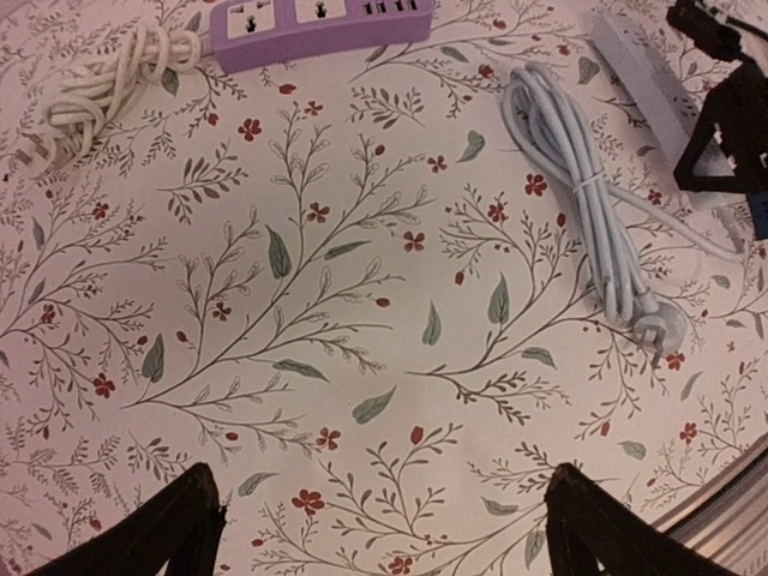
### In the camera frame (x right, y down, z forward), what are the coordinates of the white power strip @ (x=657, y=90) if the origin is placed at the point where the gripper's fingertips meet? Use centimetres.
(19.6, -19.0, 13.2)

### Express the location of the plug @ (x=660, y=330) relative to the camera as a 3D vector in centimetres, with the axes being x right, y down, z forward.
(18.3, 3.1, 22.5)

